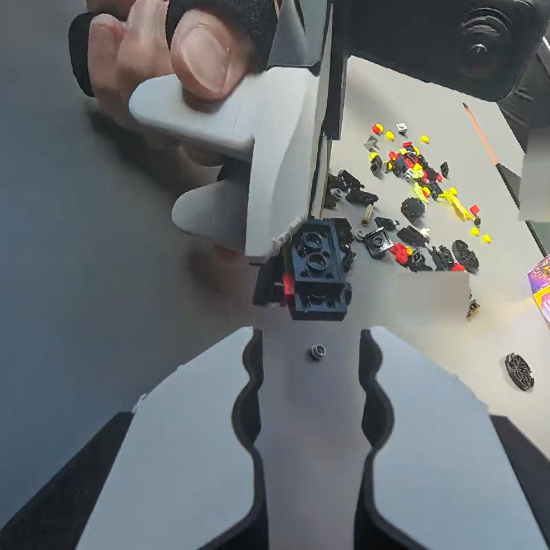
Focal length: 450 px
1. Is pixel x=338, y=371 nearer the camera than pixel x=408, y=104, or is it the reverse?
Pixel x=338, y=371 is closer.
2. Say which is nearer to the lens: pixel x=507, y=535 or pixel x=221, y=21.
Pixel x=507, y=535 is nearer the lens.
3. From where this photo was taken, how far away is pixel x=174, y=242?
I'd estimate 9 inches.
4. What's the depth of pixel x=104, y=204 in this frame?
I'd say 8 inches.
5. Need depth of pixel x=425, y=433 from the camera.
Pixel x=425, y=433 sits about 3 inches away.
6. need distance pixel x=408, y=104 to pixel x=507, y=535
They're about 22 inches apart.
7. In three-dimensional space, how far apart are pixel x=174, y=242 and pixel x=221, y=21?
Approximately 4 inches.
